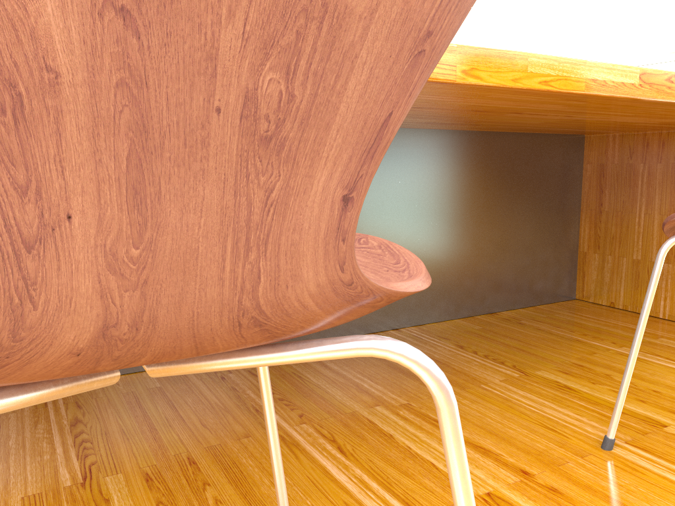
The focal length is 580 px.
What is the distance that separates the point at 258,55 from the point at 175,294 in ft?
0.33

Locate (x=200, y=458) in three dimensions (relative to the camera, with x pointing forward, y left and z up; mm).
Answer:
(921, 216, -324)

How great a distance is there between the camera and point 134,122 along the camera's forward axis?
8.4 inches

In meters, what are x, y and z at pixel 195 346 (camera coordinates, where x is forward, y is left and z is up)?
(0.27, 0.06, -0.04)

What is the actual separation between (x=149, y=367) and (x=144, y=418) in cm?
82

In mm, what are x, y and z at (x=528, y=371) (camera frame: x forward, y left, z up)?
(1307, -427, -266)

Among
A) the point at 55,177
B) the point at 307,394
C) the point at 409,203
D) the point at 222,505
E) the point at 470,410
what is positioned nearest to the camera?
the point at 55,177

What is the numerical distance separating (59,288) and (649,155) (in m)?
1.87

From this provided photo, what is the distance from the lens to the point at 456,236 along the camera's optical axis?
5.64ft

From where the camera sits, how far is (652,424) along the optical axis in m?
1.04

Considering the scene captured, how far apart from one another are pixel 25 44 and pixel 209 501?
0.74 m

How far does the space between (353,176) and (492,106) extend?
83cm

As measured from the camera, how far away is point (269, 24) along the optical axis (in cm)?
23

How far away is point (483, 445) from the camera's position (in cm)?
96

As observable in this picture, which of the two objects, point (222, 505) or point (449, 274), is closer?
point (222, 505)

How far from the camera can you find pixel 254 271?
257mm

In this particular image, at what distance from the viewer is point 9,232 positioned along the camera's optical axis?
8.1 inches

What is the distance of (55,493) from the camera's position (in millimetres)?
825

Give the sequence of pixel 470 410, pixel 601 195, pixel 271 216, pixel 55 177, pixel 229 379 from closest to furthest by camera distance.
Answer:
pixel 55 177
pixel 271 216
pixel 470 410
pixel 229 379
pixel 601 195

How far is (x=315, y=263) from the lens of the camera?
0.27 meters

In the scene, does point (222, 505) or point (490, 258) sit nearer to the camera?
point (222, 505)

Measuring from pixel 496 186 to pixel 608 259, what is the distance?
1.55ft
